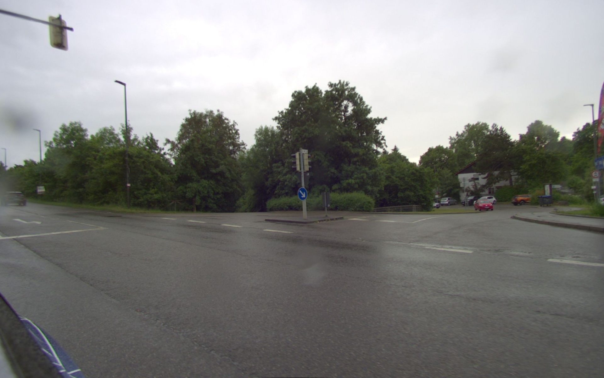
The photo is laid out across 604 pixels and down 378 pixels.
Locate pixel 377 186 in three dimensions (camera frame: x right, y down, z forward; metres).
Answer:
(8.19, -0.11, 32.20)

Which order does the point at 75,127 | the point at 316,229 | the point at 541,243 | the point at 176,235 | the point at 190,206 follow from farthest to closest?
the point at 75,127 → the point at 190,206 → the point at 316,229 → the point at 176,235 → the point at 541,243

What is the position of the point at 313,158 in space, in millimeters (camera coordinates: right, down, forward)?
(1491, -2628, 29287)

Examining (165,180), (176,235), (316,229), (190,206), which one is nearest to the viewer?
(176,235)

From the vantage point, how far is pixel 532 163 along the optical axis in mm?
51873

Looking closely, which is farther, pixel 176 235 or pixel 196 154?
pixel 196 154

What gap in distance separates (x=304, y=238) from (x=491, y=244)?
17.4ft

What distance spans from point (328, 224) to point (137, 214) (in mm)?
17041

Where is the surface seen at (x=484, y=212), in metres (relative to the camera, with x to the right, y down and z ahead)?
(24.74, 3.16, 41.45)

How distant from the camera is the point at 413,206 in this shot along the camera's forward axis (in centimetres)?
3614

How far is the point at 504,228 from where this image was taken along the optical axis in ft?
38.8

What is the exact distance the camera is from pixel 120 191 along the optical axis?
26.5m

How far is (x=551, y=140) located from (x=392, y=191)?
32.2 metres

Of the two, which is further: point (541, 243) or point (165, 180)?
point (165, 180)

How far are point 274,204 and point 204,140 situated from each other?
9.20 m

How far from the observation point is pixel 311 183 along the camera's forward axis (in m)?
30.6

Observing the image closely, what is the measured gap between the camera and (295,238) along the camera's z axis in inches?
405

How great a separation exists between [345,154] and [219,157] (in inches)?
524

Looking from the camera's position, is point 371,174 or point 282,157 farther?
point 282,157

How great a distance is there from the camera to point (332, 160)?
3062 centimetres

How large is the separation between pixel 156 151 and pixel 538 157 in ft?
189

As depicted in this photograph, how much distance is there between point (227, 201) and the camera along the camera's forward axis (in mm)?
34271

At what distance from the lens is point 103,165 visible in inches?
1154
